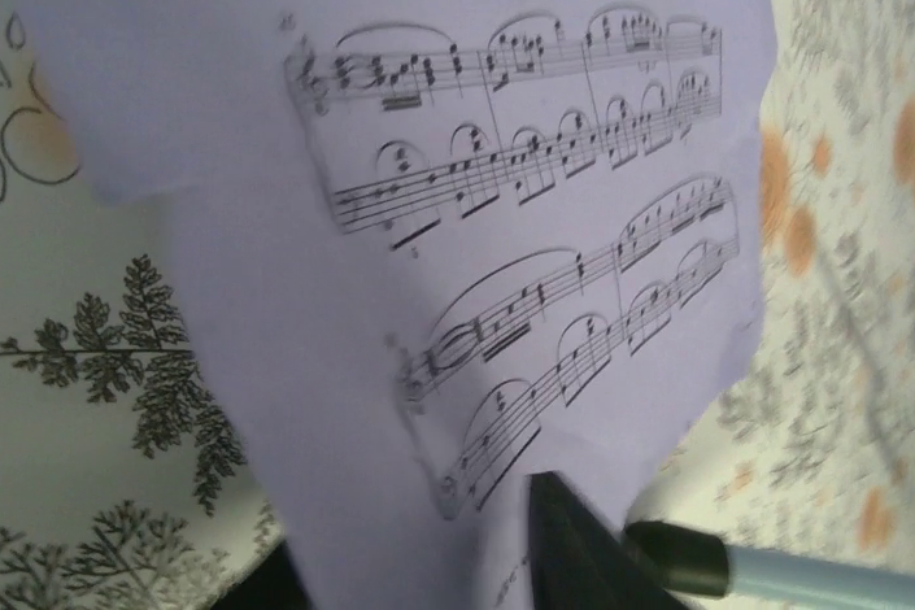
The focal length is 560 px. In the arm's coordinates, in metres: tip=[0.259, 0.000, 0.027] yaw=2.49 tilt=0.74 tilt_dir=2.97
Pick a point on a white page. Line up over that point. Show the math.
White page: at (467, 258)
Going straight down, the gripper lands at: (379, 458)
Error right in the picture ≈ 0.025 m
Error up in the picture ≈ 0.039 m
Picture right, in the arm's axes = (cos(yaw), sin(yaw)) = (cos(2.49), sin(2.49)) = (-0.795, 0.606)
Picture up, in the arm's axes = (-sin(yaw), cos(yaw)) = (-0.606, -0.795)
Move = error right × picture right + error up × picture up = 0.025 × (-0.795, 0.606) + 0.039 × (-0.606, -0.795) = (-0.044, -0.016) m
Goal = tip + move = (0.259, 0.000) + (-0.044, -0.016) = (0.215, -0.016) m
Distance to move = √((-0.044)² + (-0.016)²) = 0.047 m
Lined up to begin with (within 0.02 m)? 0.047 ≥ 0.02, so no
